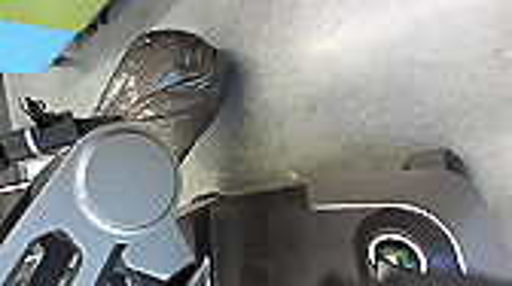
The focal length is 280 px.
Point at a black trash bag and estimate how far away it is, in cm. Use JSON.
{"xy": [163, 89], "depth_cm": 60.4}
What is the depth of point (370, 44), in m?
0.54
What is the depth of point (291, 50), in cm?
65.1
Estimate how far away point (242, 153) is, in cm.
78.0
